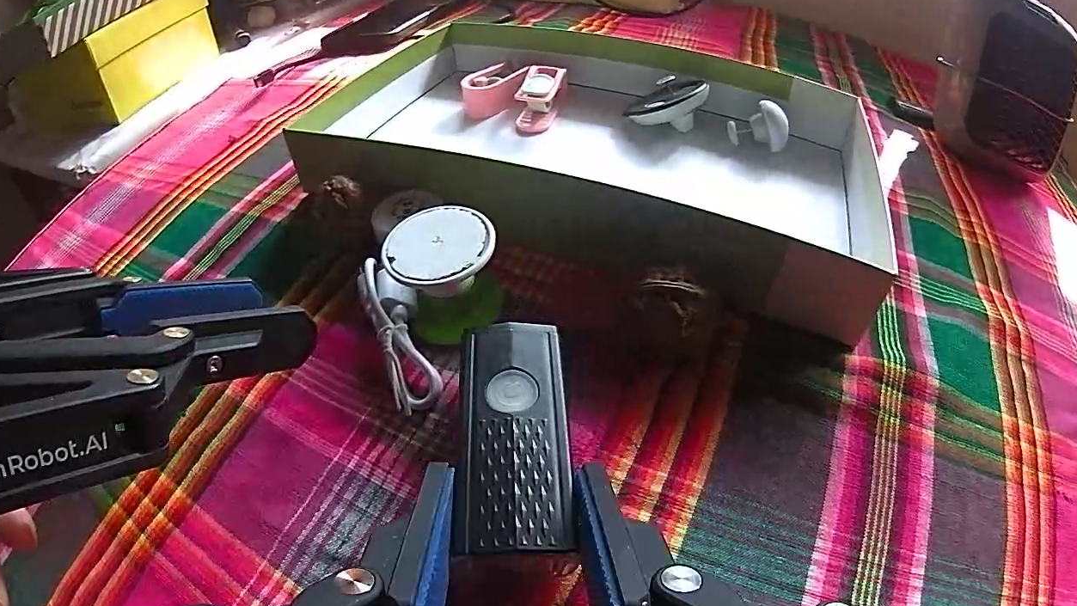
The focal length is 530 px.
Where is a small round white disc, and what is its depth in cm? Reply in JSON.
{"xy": [438, 245], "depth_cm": 15.1}
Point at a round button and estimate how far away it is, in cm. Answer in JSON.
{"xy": [510, 393], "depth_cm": 12.4}
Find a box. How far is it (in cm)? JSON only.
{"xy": [787, 234], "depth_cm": 13.8}
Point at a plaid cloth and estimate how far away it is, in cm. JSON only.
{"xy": [873, 501], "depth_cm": 12.2}
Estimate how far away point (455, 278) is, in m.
0.143
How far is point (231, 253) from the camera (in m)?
0.209
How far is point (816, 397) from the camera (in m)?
0.144
